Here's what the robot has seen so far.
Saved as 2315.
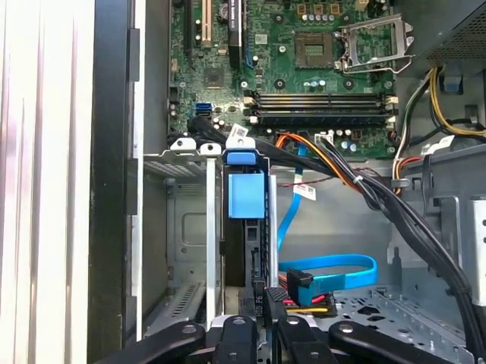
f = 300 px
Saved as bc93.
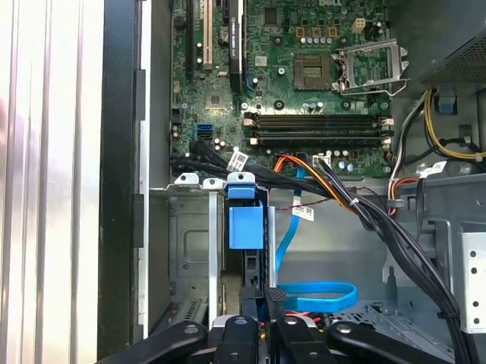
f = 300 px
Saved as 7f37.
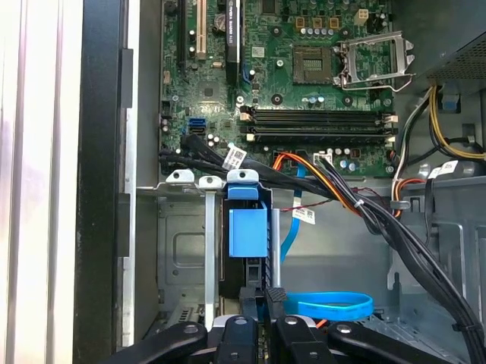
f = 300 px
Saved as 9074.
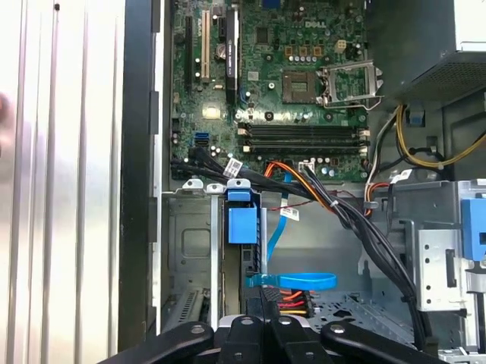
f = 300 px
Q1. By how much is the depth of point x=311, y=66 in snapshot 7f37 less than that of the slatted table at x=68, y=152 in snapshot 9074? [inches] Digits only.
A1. 2.4

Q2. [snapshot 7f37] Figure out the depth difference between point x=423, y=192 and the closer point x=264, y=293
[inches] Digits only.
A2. 4.2

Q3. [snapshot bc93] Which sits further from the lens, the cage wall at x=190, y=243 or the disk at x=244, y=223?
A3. cage wall

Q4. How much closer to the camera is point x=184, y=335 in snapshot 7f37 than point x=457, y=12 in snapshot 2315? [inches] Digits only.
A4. 5.6

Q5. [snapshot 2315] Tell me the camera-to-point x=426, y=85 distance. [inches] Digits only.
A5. 12.6

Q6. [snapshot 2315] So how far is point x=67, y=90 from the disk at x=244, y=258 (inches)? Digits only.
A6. 12.0

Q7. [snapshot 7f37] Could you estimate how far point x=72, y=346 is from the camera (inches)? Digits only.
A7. 5.8

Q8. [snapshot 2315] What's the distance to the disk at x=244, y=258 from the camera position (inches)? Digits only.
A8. 7.2

